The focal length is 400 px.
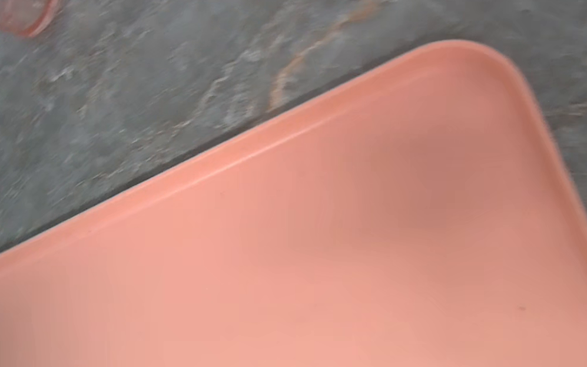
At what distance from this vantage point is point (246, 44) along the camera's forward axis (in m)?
0.231

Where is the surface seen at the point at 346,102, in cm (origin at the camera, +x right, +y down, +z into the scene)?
(2.7, -3.8, 19.6)

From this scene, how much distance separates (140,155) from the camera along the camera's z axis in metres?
0.251

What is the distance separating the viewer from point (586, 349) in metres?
0.146

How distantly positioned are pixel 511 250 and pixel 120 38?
10.27 inches

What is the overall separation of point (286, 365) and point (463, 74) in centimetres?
15.3

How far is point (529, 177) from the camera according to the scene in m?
0.161

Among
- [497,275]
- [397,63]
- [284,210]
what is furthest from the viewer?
[284,210]

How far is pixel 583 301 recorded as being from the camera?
14.8 centimetres

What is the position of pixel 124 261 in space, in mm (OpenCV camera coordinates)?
(-98, 43, 241)

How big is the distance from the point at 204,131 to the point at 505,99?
0.524ft

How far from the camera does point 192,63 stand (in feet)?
0.803

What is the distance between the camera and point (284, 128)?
206 millimetres

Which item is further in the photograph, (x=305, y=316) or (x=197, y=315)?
(x=197, y=315)

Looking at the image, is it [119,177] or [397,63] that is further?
[119,177]

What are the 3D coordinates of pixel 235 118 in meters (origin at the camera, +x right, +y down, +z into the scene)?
(-0.032, -0.034, 0.228)

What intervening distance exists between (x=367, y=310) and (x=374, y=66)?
4.41 inches

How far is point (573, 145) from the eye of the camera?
0.159 m

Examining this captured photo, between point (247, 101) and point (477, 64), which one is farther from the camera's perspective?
point (247, 101)

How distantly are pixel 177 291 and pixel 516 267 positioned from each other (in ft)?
0.559

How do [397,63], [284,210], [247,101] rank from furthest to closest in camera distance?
[247,101], [284,210], [397,63]

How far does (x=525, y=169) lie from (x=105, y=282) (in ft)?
0.765

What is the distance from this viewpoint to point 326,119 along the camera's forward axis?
0.659 ft
